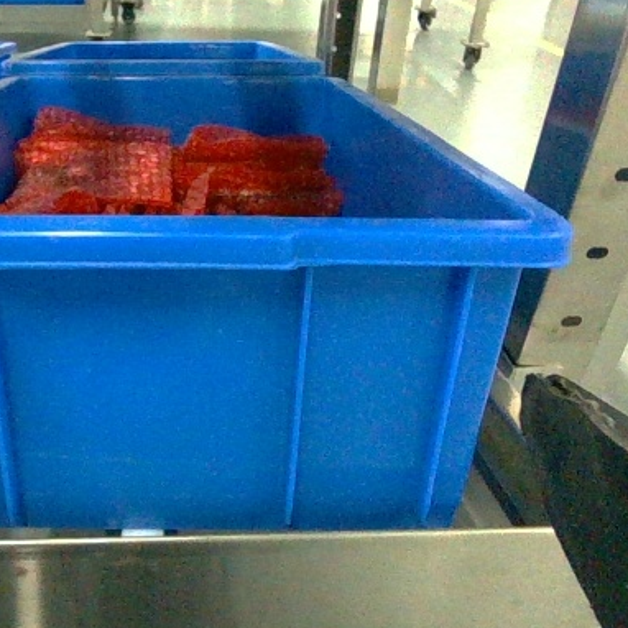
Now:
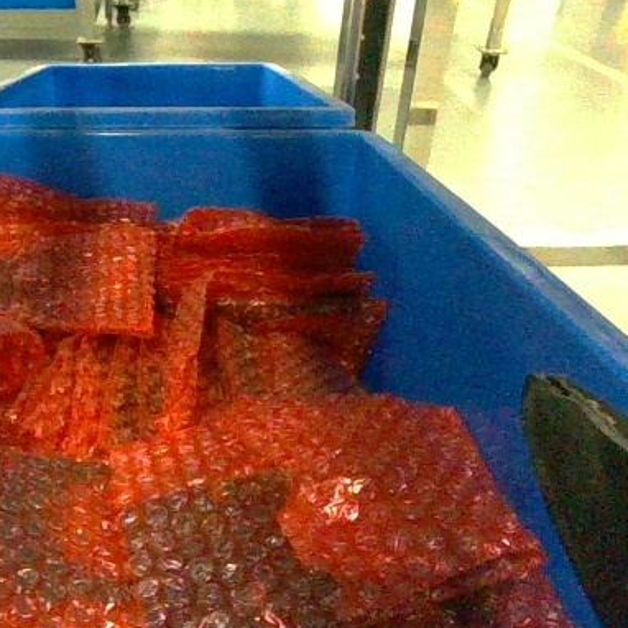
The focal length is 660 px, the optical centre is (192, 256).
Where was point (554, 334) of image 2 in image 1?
[421, 156]
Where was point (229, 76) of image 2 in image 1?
[227, 49]
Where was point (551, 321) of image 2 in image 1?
[420, 149]
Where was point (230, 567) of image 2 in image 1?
hidden
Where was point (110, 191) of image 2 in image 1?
[136, 120]
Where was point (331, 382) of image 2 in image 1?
hidden
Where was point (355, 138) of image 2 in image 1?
[324, 82]
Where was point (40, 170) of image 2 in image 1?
[81, 104]
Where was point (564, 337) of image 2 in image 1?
[425, 155]
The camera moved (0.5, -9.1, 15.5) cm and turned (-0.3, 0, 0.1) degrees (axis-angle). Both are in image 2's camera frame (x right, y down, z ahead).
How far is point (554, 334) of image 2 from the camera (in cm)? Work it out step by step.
Match in image 1: (421, 156)
Lens distortion: small
With the camera's turn undone = (421, 156) rotated by (0.3, 0, -0.1) degrees = (421, 152)
Parallax in y = 152 − 334 = -182 px
Pixels from centre = 152 − 256 = -104 px
Depth = (focal length × move down − pixels from centre × move ahead) / parallax = (660 × (-9.1) − (-104) × 15.5) / (-182) = (-6006 − (-1612)) / (-182) = -4394 / (-182) = 24.1 cm
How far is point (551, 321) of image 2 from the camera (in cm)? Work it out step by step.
Match in image 1: (420, 149)
Lens distortion: small
With the camera's turn undone = (420, 149) rotated by (0.3, 0, -0.1) degrees = (420, 145)
Parallax in y = 145 − 321 = -176 px
Pixels from centre = 145 − 256 = -111 px
Depth = (focal length × move down − pixels from centre × move ahead) / parallax = (660 × (-9.1) − (-111) × 15.5) / (-176) = (-6006 − (-1720.5)) / (-176) = -4285.5 / (-176) = 24.3 cm
